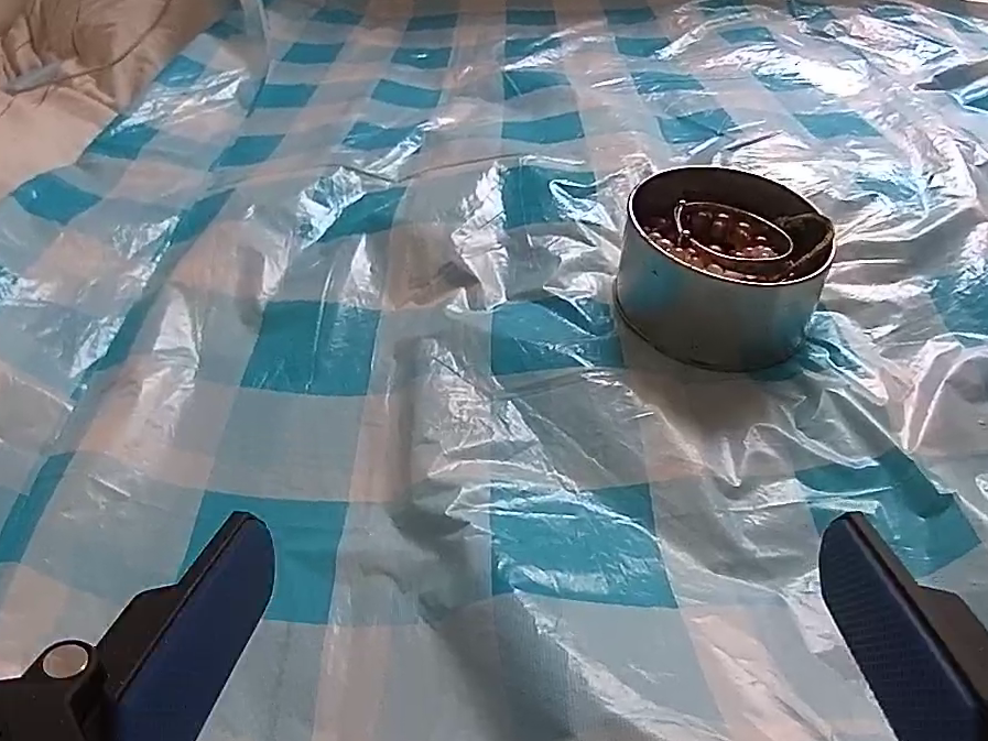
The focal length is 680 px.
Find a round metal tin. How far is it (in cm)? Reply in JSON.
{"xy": [722, 285], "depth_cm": 26.7}
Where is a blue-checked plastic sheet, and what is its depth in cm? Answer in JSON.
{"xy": [438, 450], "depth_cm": 24.5}
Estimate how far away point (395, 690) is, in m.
0.167
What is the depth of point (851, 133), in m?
0.445
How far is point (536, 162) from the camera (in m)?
0.399
